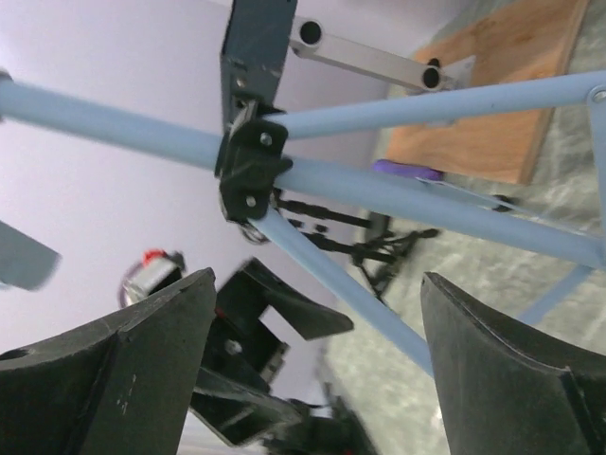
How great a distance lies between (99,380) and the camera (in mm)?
77

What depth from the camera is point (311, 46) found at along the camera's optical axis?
49.2cm

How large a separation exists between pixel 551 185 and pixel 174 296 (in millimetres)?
385

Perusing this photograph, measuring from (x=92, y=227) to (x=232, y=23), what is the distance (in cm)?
76.3

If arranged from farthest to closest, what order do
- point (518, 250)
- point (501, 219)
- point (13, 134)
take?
point (13, 134), point (518, 250), point (501, 219)

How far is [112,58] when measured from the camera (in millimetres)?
880

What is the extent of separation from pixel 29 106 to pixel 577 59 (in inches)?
17.61

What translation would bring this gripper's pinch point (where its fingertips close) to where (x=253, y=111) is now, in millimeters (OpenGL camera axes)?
(-29, 74, -51)

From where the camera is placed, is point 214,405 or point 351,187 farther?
point 214,405

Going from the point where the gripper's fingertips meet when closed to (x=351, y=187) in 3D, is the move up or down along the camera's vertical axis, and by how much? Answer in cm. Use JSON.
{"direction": "up", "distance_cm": 4.0}

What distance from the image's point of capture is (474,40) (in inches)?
22.19

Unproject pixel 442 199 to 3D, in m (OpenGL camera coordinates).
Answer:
(0.084, 0.017, -0.240)

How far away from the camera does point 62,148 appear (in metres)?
0.89

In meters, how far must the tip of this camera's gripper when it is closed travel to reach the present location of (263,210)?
0.07

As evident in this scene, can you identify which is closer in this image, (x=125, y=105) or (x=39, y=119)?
(x=39, y=119)

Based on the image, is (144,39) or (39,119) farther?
(144,39)

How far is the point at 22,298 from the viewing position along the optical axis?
937 millimetres

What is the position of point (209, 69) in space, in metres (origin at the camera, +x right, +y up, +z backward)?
(-0.202, 0.345, -0.911)

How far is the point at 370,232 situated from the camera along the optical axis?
81.4 cm

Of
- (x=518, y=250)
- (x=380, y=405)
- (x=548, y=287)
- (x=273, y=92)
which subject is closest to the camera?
(x=273, y=92)

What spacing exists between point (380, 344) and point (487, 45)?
48.0 cm

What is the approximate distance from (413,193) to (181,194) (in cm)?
76.1

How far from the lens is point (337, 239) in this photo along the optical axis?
0.97 metres

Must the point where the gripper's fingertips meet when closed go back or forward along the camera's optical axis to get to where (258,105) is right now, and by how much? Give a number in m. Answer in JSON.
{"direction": "forward", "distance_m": 0.057}

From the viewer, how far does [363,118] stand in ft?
0.64

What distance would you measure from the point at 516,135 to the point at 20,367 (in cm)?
47.1

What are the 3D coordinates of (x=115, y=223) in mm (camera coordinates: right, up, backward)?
(-403, 9, -918)
